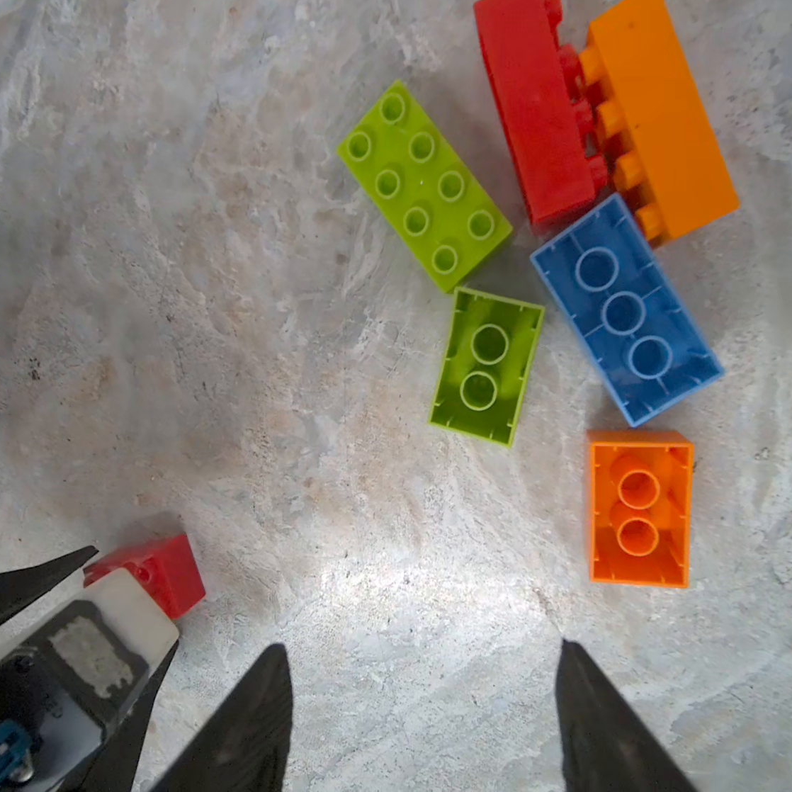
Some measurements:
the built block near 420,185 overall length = 6 cm
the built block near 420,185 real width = 3 cm
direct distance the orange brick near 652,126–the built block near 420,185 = 7 cm
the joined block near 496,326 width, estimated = 3 cm
